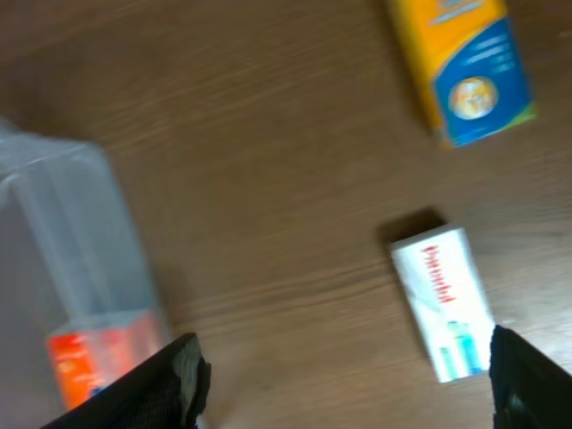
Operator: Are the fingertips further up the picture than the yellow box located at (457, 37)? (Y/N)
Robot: N.
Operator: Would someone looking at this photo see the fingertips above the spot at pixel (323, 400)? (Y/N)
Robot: Y.
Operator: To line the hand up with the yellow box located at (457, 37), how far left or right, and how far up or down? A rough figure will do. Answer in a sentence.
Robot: The horizontal and vertical correction to target the yellow box is 8 cm right and 7 cm up.
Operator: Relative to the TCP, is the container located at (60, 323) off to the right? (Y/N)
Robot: N
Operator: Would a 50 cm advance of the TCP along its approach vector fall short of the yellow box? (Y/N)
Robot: N
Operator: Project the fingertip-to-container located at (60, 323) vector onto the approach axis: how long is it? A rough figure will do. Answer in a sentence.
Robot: Along the tool axis, the container located at (60, 323) sits beyond the tool tip by 20 cm.
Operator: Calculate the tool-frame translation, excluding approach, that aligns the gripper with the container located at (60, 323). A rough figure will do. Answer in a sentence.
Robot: The sideways and vertical offset from the gripper's axis to the container located at (60, 323) is 25 cm left and 17 cm down.
